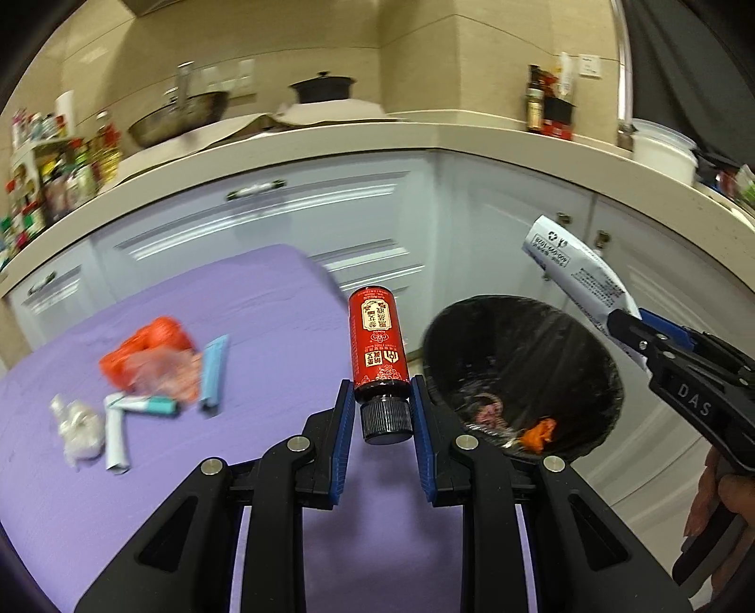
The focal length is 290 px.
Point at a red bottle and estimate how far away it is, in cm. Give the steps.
Pixel: (378, 360)
Endpoints: (352, 367), (406, 362)
Size in the image = √((406 - 352)² + (367 - 362)²) = 54 px
True size ≈ 2.2 cm
Distance from the camera = focal length × true size / size in the image = 290 × 2.2 / 54 = 11.8 cm
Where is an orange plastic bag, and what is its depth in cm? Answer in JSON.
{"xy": [163, 333], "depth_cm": 19.4}
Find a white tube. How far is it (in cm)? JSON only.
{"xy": [567, 260], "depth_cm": 15.6}
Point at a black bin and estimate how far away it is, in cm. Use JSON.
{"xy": [512, 354], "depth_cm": 42.9}
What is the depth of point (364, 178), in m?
0.571
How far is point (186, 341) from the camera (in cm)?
21.4
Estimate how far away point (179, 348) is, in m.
0.202
